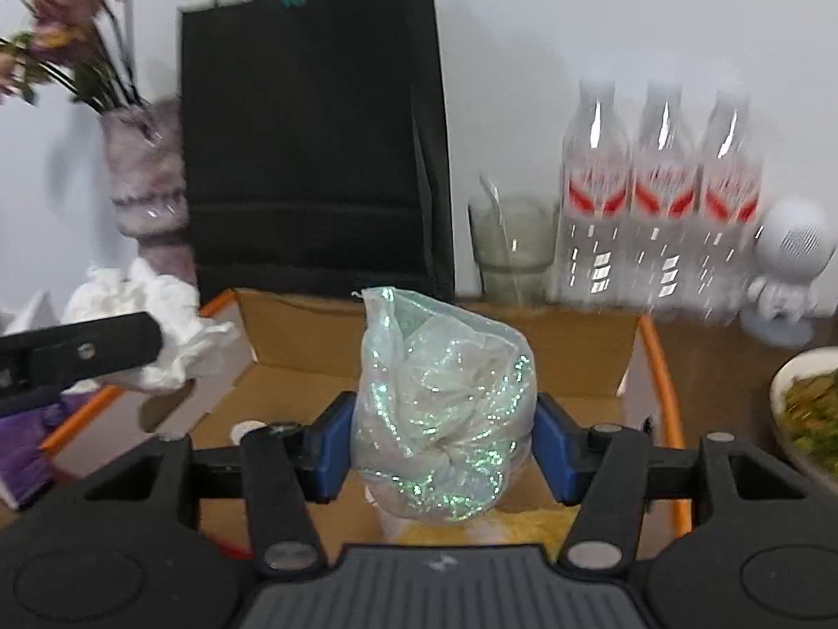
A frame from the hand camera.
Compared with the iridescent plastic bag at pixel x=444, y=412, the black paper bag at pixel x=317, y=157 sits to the left in the photo.
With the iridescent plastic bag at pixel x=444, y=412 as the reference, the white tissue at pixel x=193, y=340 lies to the left in the picture.
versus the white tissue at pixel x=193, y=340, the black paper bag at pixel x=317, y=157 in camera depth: farther
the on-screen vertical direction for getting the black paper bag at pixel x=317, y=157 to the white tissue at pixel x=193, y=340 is down
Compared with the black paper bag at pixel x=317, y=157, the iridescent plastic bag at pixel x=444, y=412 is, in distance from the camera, closer.
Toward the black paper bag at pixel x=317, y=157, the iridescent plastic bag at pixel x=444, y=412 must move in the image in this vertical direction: up.
